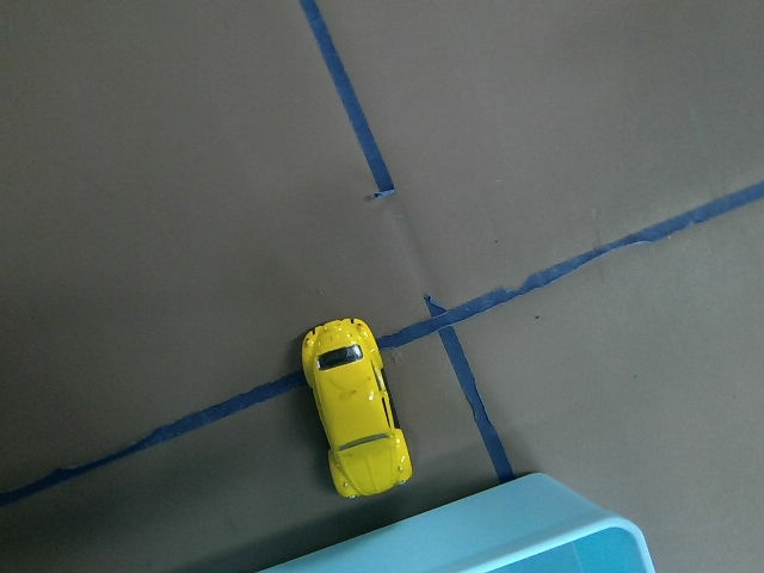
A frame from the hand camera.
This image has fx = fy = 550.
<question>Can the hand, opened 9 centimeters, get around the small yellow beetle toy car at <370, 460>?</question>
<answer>Yes</answer>
